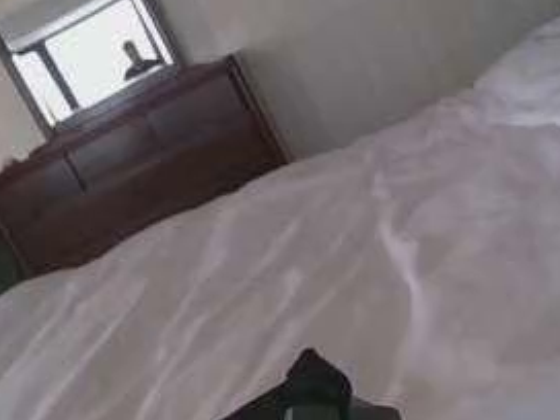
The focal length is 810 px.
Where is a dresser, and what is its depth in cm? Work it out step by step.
Location: (188, 136)
Edges: (1, 232), (255, 101)
Size in the image = sqrt((255 - 1)**2 + (232 - 101)**2) = 286 px
Physical size ~ 113.3 cm
Distance from the camera = focal length * physical size / size in the image = 810 * 113.3 / 286 = 320.9 cm
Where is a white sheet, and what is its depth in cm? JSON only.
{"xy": [521, 285], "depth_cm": 61.1}
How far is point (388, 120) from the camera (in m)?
3.559
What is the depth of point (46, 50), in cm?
343.9
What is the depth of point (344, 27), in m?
3.478
